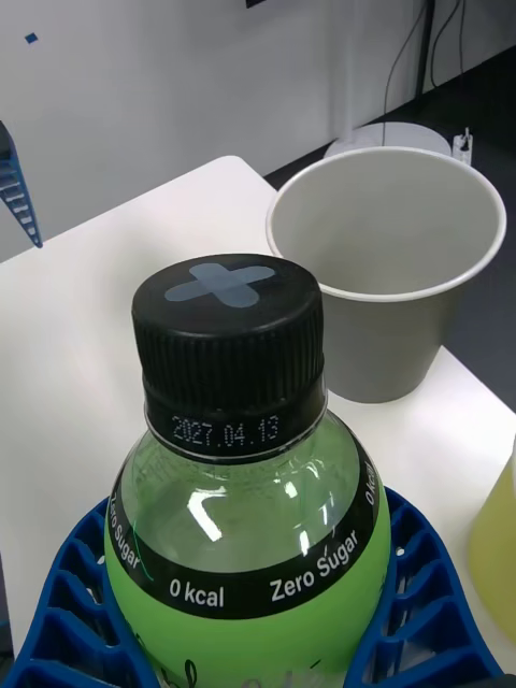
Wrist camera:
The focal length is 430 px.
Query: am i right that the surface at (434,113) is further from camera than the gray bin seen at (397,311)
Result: yes
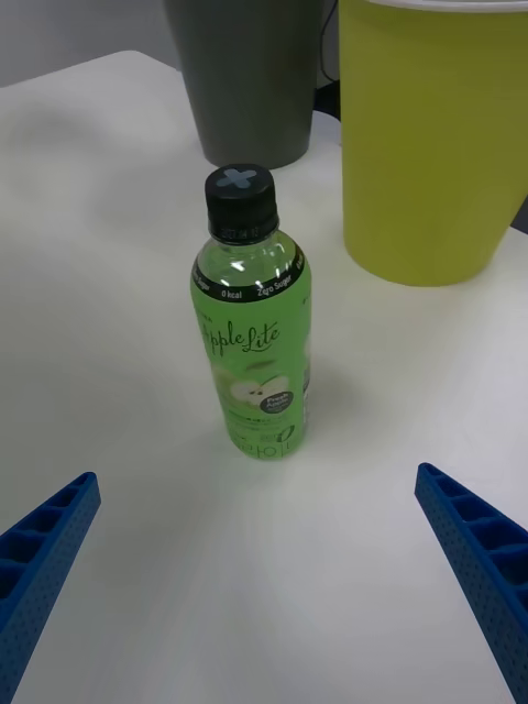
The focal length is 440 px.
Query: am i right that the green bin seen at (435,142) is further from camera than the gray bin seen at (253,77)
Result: no
